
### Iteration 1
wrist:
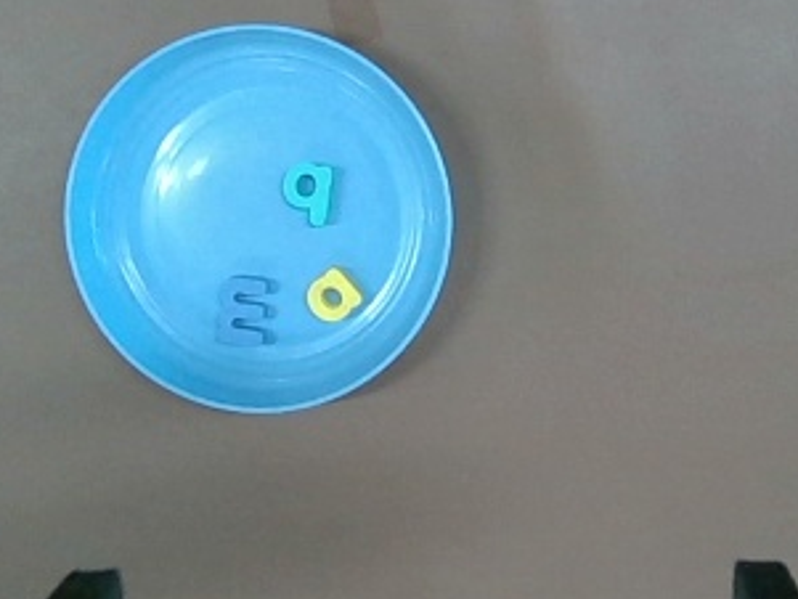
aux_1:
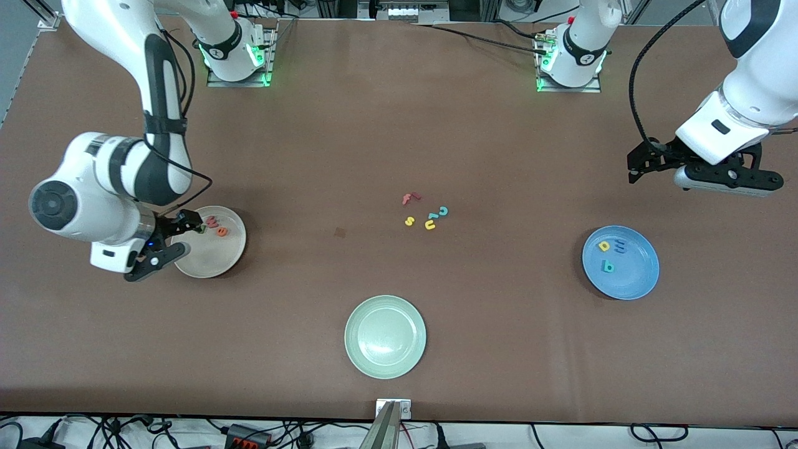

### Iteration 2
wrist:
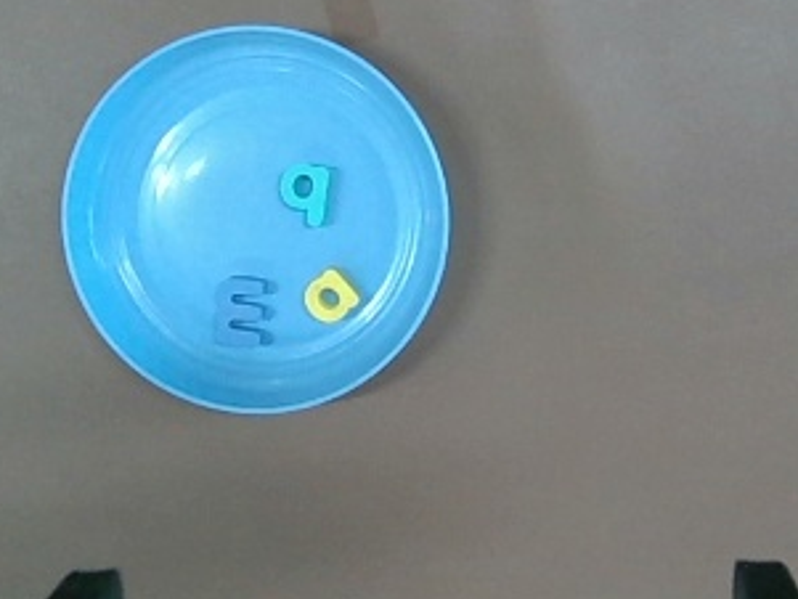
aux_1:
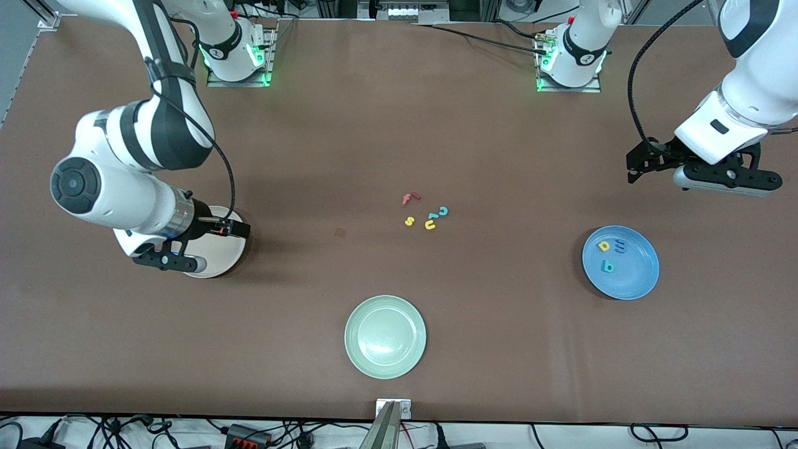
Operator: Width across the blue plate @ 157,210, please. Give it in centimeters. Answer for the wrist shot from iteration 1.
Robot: 19.9
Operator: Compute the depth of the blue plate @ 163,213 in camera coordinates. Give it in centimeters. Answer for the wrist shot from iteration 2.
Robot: 54.1
